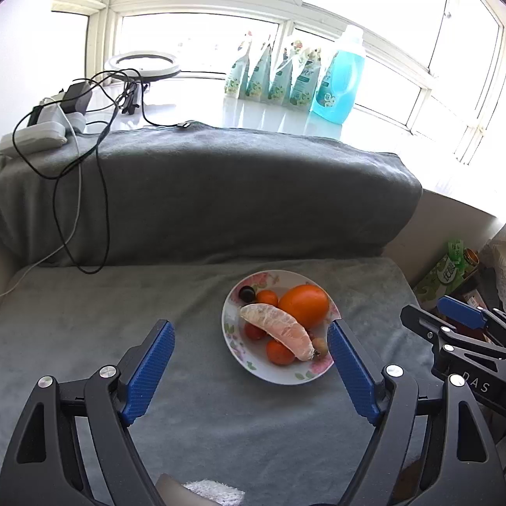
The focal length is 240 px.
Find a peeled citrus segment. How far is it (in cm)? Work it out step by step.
Position in the image: (280, 325)
Endpoints: (273, 337), (290, 314)
Size in pixels = sqrt((290 - 273)^2 + (337 - 314)^2) = 29 px
Actual size ≈ 3.6 cm
Depth = focal length * actual size / size in pixels = 240 * 3.6 / 29 = 29.8 cm
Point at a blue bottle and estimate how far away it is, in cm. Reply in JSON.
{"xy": [334, 99], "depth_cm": 51.1}
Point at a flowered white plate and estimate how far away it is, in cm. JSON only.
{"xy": [250, 354], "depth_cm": 29.5}
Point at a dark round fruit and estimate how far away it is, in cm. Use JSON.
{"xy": [246, 294], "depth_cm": 33.3}
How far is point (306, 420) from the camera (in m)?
0.26
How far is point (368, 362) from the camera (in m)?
0.08
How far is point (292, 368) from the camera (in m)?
0.29
